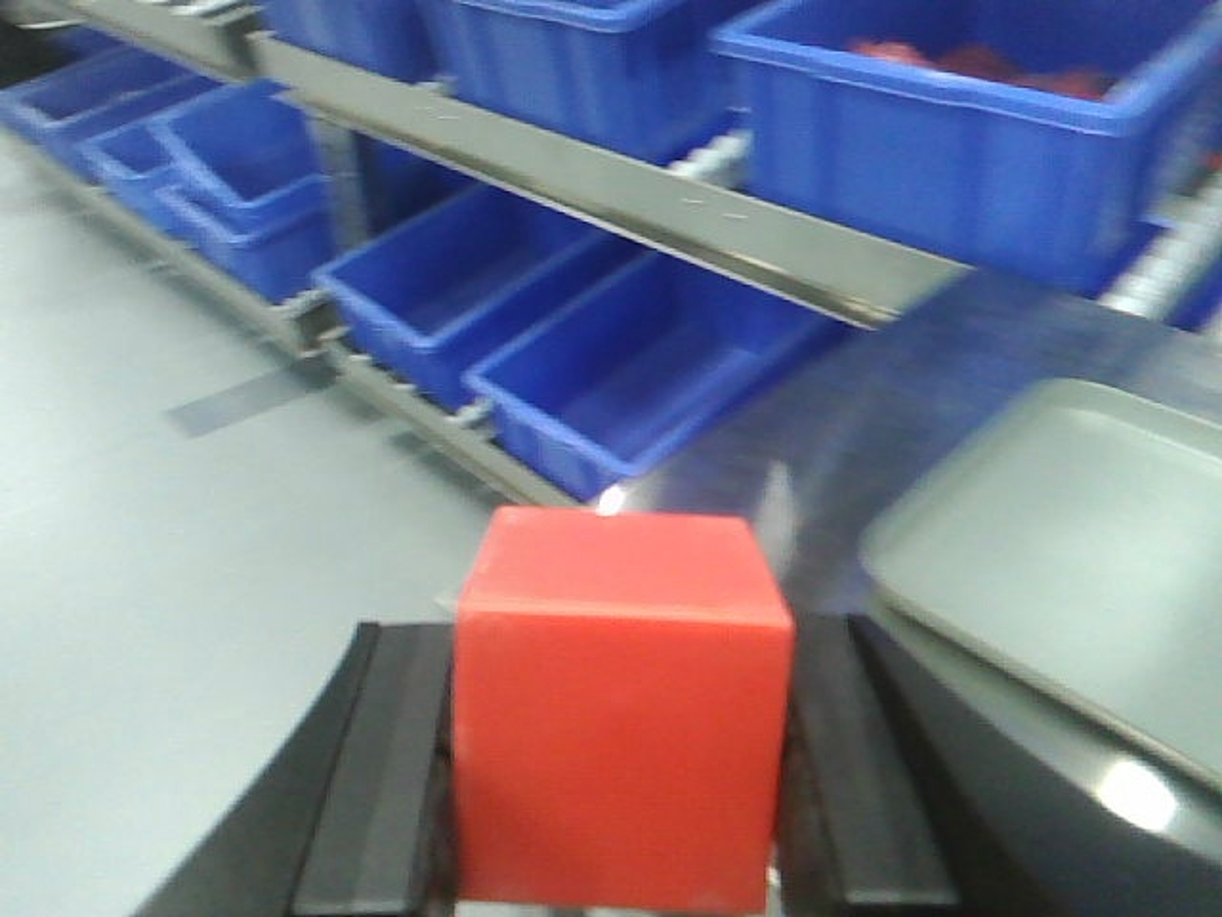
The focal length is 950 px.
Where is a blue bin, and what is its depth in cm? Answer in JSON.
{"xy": [1033, 182], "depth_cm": 68.3}
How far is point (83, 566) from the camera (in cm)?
174.1
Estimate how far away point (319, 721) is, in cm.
9.4
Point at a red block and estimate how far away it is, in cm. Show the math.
Location: (625, 644)
Opposite edges: (455, 702), (783, 719)
Apparent size = sqrt((783 - 455)**2 + (719 - 702)**2) = 328 px
Physical size ~ 3.4 cm
Depth = focal length * physical size / apparent size = 950 * 3.4 / 328 = 9.8 cm
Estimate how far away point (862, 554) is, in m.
0.544
